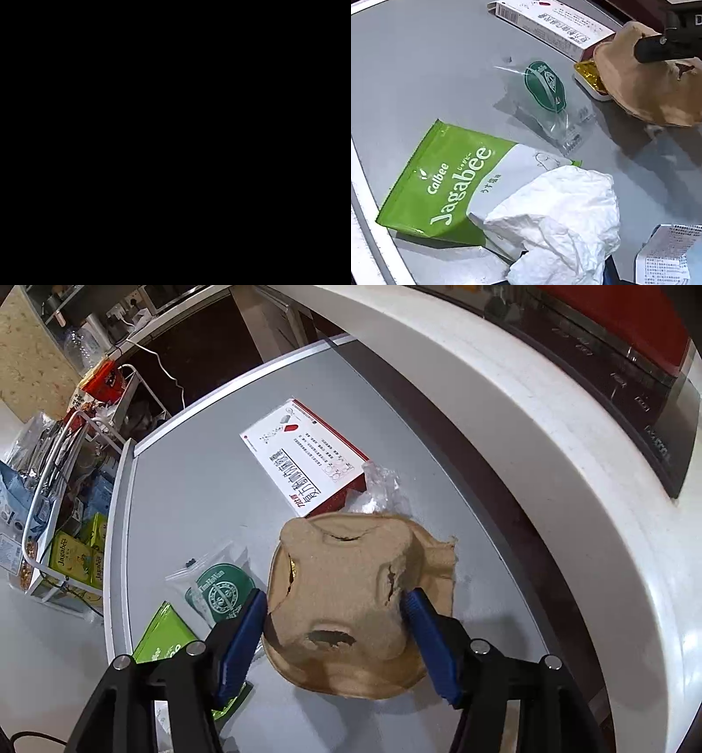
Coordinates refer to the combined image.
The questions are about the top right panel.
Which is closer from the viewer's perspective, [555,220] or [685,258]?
[555,220]

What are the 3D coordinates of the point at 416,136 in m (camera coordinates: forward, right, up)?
(0.216, -0.087, 0.008)

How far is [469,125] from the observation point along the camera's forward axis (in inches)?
8.93

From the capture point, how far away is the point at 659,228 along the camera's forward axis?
0.156 metres

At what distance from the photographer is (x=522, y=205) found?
10.8cm

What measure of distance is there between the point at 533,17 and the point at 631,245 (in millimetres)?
253

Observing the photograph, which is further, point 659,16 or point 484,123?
point 659,16

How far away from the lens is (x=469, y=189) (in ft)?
0.579

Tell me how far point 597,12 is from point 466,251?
1.169 feet

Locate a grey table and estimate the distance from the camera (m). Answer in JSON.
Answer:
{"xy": [418, 86], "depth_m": 0.248}

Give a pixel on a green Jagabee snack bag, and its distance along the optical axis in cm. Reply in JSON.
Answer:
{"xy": [449, 188], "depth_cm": 17.7}

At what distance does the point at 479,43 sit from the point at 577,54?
104 mm

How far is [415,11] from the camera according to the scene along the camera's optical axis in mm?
330

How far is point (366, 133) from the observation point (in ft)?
0.700

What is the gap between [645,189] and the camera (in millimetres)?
210

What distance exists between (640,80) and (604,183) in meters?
0.120

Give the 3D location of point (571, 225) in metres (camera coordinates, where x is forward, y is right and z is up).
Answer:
(0.099, 0.016, -0.030)

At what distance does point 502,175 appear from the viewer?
0.184 meters

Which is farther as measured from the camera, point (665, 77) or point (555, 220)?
point (665, 77)
